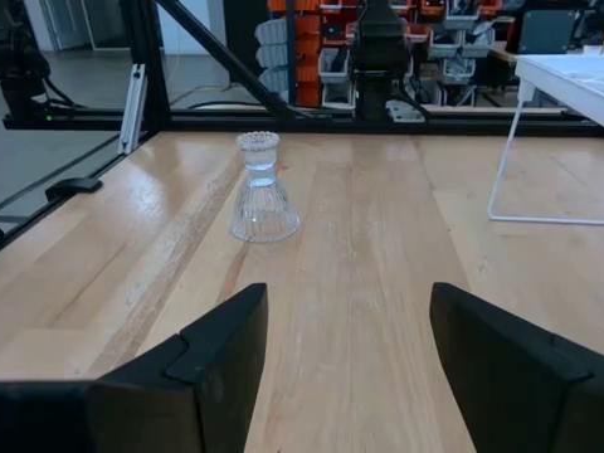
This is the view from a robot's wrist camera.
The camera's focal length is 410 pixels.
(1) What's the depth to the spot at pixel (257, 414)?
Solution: 0.231 meters.
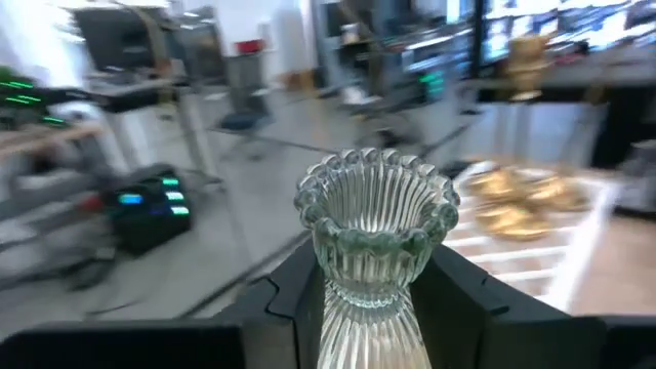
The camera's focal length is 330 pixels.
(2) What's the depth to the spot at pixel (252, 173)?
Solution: 3.161 meters.
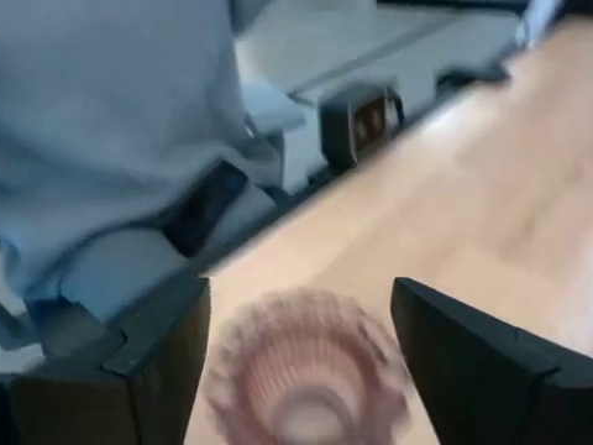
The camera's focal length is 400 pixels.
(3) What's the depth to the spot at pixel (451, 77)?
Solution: 0.426 meters.
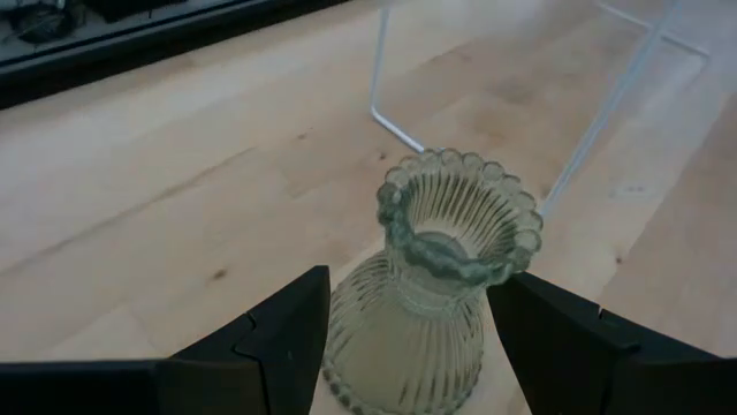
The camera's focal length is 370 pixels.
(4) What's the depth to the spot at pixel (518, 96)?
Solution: 0.272 meters.
